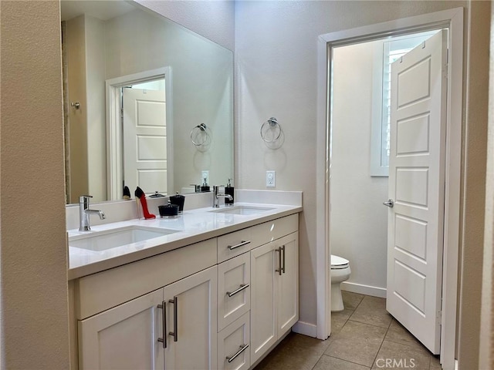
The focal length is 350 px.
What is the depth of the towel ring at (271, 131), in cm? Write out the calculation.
Edge pixels: (271, 117), (271, 143)
Real size ≈ 19.3 cm
Size in pixels = 143 - 117 = 26 px
Depth = focal length · real size / size in pixels = 350 · 19.3 / 26 = 259.8 cm
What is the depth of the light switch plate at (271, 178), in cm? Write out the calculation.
Edge pixels: (270, 170), (270, 187)
Real size ≈ 12.5 cm
Size in pixels = 187 - 170 = 17 px
Depth = focal length · real size / size in pixels = 350 · 12.5 / 17 = 257.4 cm
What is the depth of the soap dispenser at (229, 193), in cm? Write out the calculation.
Edge pixels: (229, 178), (229, 205)
Real size ≈ 19.9 cm
Size in pixels = 205 - 178 = 27 px
Depth = focal length · real size / size in pixels = 350 · 19.9 / 27 = 258.0 cm
